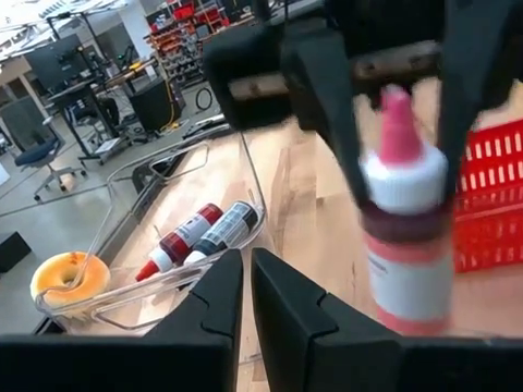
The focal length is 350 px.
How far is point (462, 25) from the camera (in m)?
0.13
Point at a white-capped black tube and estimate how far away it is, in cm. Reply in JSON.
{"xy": [236, 222], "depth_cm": 36.8}
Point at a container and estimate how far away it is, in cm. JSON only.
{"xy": [508, 197], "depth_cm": 29.3}
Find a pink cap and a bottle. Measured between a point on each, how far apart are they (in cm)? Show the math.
Pink cap: pixel (401, 143), depth ≈ 11.7 cm
Bottle: pixel (405, 217), depth ≈ 12.4 cm
Difference across the image ≈ 2.6 cm
Depth difference = 12.4 - 11.7 = 0.7 cm
Distance = sqrt(difference across the image^2 + depth difference^2) = sqrt(2.6^2 + 0.7^2) = 2.7 cm
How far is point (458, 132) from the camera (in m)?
0.11
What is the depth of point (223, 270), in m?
0.09
